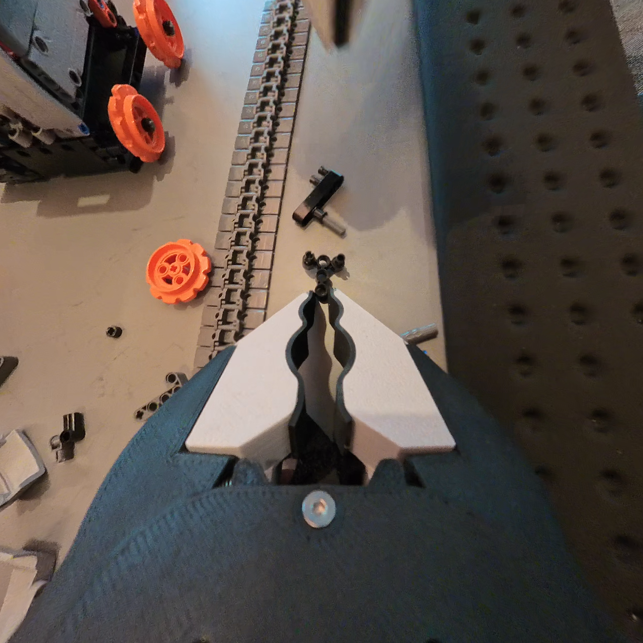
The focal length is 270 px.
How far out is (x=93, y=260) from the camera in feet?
0.598

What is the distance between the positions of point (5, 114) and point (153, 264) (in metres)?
0.115

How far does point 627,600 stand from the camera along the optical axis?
0.307 feet

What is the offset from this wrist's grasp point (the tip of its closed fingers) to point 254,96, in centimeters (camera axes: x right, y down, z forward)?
(-4.8, -14.2, 3.8)

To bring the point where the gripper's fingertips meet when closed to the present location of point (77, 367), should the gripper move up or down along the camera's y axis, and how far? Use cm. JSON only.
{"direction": "down", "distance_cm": 4.4}

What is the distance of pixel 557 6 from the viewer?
147 mm

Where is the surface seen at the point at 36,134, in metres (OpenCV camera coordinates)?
(-0.166, -0.109, 0.157)

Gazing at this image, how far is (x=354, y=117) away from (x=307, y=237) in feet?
0.289

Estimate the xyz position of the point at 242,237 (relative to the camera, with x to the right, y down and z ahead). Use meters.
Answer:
(-0.049, -0.052, 0.167)

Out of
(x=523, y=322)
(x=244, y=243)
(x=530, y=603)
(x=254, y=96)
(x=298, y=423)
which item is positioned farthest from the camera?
(x=254, y=96)

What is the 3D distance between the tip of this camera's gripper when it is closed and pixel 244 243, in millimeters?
59

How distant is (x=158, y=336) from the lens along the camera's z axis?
16.4cm

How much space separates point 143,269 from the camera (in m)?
0.176

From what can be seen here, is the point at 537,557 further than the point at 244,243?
No

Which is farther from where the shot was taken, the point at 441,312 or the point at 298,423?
the point at 441,312

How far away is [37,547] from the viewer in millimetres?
148

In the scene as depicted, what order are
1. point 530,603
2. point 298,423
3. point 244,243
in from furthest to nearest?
point 244,243 > point 298,423 > point 530,603

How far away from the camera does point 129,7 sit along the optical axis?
0.756 ft

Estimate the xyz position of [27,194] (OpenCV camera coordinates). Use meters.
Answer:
(-0.222, -0.096, 0.203)

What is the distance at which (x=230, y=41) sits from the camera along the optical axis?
206mm

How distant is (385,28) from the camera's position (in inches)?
7.35

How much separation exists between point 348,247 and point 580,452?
5.42 inches

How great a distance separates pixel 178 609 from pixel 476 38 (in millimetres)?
252

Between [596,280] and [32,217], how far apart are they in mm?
346

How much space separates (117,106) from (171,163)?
0.039 meters

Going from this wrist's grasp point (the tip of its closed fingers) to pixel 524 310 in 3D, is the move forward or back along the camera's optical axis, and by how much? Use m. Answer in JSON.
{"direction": "back", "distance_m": 0.033}

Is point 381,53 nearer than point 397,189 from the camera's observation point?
No
